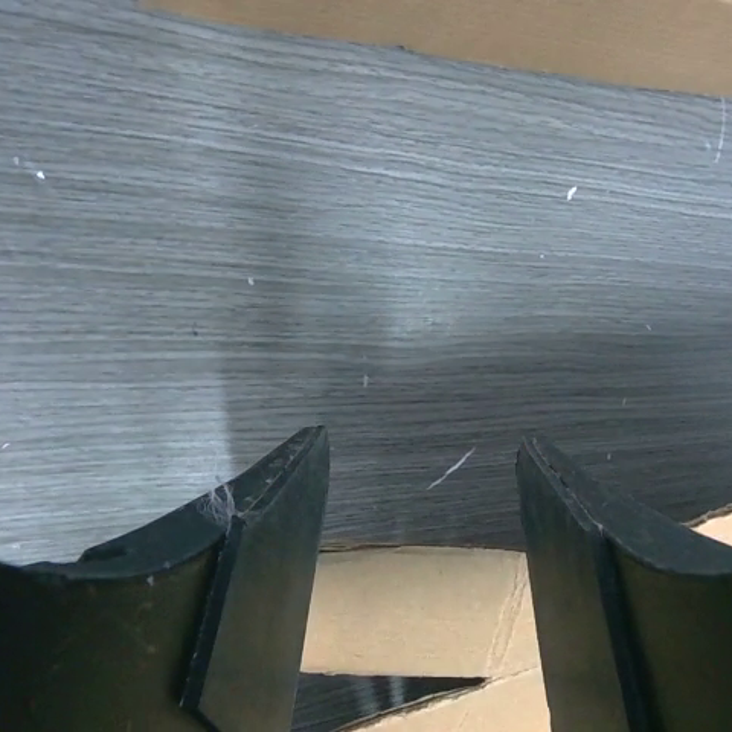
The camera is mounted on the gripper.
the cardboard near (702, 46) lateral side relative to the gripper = Right.
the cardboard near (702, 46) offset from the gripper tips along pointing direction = 0.13 m.
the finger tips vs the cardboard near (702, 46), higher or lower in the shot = Lower.
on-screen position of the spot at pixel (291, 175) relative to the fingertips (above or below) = Above.
